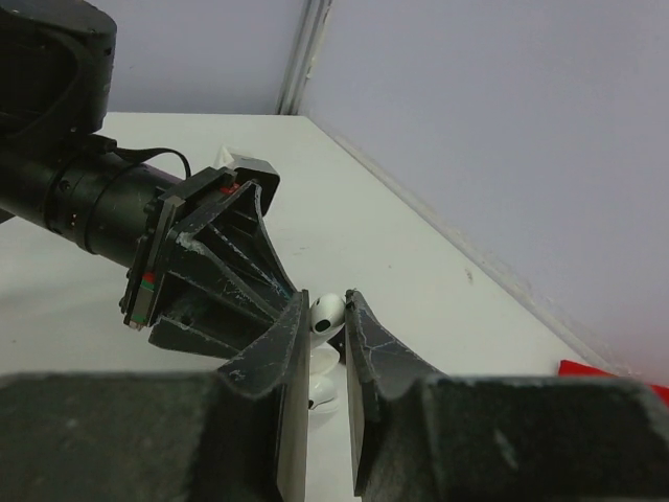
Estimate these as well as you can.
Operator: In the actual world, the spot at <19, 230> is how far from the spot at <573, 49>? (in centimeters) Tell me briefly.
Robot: Straight line: 58.1 cm.
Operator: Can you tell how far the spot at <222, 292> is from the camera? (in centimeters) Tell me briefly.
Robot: 19.2 cm or so.
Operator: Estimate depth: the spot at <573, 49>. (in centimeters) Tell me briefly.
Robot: About 43.7 cm.
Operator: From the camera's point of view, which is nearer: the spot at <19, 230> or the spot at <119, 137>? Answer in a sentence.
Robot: The spot at <19, 230> is closer.
